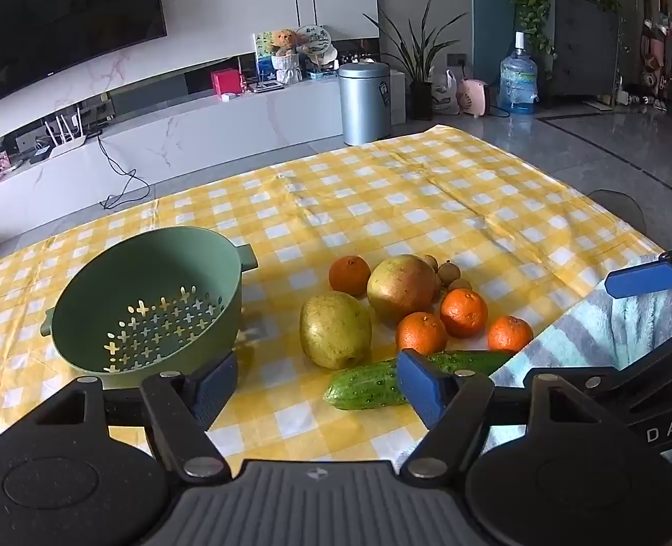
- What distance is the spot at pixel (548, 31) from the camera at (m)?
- Depth: 2.055 m.
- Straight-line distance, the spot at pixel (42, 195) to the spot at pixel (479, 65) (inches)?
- Estimated: 112.9 in.
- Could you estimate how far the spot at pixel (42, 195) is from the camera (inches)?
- Roughly 55.9 in.
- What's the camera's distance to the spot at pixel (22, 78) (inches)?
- 46.4 in or so.
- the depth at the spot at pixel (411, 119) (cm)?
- Its depth is about 210.8 cm.
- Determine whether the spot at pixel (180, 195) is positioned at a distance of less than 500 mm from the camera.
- No.
